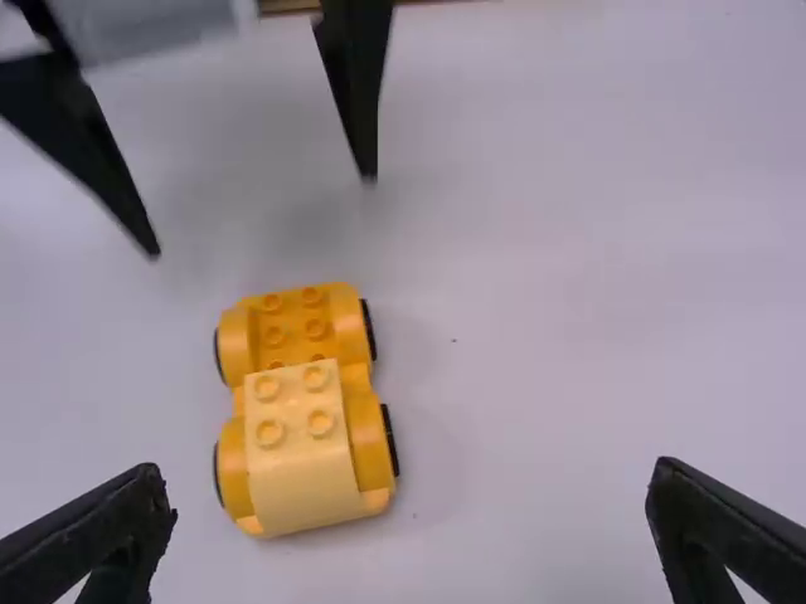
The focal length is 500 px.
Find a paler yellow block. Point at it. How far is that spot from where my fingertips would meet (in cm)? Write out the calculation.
Where the fingertips would meet: pixel (408, 488), depth ≈ 9.5 cm
Paler yellow block: pixel (301, 454), depth ≈ 15.1 cm
Forward = object depth - fingertip depth = 15.1 - 9.5 = 5.6 cm
Right of the fingertips ≈ -3.2 cm
Down from the fingertips ≈ 1.0 cm
Distance = sqrt(forward^2 + right^2 + down^2) = sqrt(5.6^2 + (-3.2)^2 + 1.0^2) = 6.5 cm
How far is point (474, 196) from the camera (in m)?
0.268
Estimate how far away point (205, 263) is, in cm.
24.7
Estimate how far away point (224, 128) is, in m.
0.308
